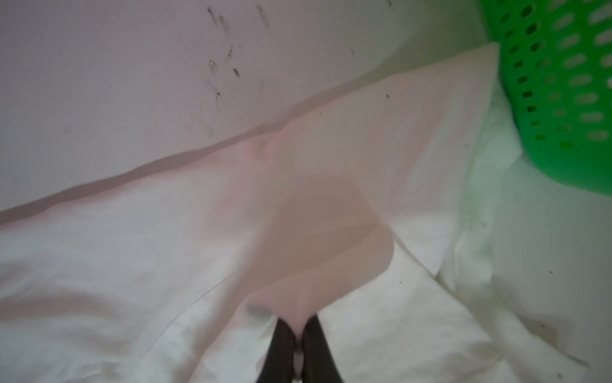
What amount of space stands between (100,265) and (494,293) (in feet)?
0.846

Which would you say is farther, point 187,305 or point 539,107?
point 187,305

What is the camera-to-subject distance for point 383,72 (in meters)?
0.127

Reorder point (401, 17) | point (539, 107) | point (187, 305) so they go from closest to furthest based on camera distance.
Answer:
point (539, 107), point (401, 17), point (187, 305)

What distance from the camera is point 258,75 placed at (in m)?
0.130

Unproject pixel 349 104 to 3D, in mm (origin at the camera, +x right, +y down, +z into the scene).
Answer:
(32, -47, 125)

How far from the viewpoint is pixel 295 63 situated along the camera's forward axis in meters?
0.128

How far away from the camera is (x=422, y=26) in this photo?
124 mm

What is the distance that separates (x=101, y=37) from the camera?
0.430 feet

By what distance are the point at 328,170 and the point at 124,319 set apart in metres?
0.166

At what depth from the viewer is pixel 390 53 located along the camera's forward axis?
0.126 m

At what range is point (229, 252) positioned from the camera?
0.460ft

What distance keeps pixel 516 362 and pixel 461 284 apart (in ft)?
0.194

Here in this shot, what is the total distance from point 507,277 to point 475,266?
0.022 meters

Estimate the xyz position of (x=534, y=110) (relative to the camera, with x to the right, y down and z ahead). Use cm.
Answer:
(11.9, -3.7, 10.7)

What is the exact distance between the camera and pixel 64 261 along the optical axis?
0.144 m

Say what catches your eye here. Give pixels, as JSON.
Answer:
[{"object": "green plastic basket", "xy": [563, 83]}]
